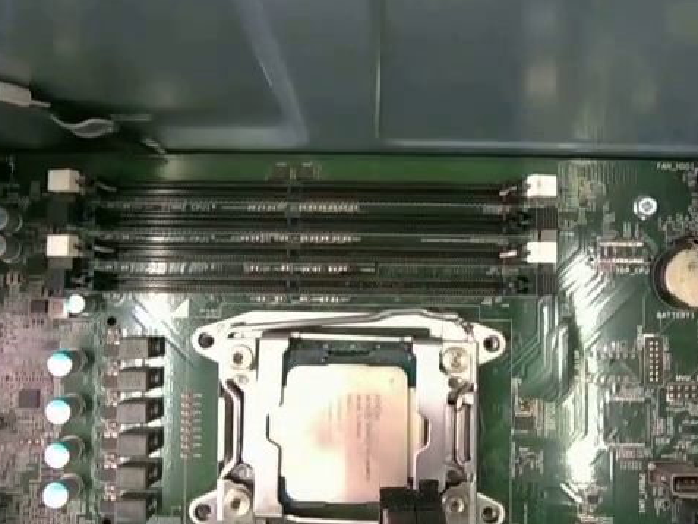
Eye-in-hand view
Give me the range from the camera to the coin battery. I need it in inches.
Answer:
7.2 inches
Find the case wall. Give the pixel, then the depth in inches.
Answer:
column 351, row 46, 4.8 inches
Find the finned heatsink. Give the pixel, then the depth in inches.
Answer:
not visible
